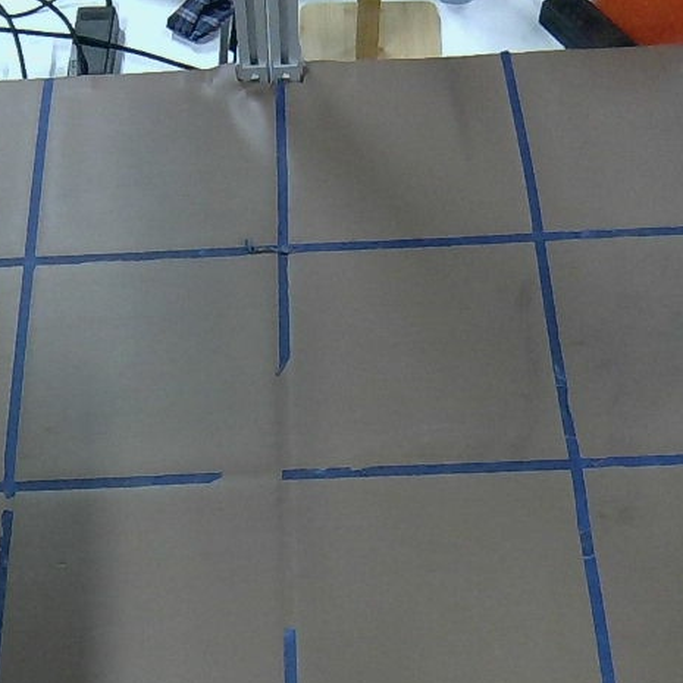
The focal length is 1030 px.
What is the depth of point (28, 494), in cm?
89.5
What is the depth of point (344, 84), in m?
1.06
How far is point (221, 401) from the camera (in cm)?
91.6
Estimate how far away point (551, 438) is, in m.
0.89
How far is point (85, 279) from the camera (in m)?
0.98
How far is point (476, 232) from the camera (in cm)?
97.8
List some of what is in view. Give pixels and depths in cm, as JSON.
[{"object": "orange bucket with lid", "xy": [657, 5], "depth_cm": 110.0}, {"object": "black power adapter", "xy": [97, 47], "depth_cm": 117.6}, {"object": "wooden mug tree stand", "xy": [373, 27], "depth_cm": 114.3}]
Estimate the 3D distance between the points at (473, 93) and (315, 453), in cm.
43.6
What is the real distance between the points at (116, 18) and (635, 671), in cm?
93.9
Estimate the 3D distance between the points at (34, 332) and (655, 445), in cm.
56.6
